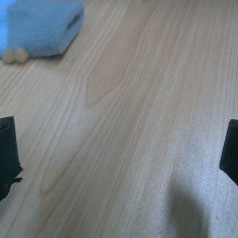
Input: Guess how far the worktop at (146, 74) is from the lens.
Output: 15.8 cm
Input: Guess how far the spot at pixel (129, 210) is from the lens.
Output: 10.7 cm
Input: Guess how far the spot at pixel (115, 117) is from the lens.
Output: 13.7 cm
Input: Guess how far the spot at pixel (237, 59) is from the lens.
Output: 17.1 cm
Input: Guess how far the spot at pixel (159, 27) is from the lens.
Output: 18.9 cm
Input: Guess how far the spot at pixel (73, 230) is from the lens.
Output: 10.0 cm
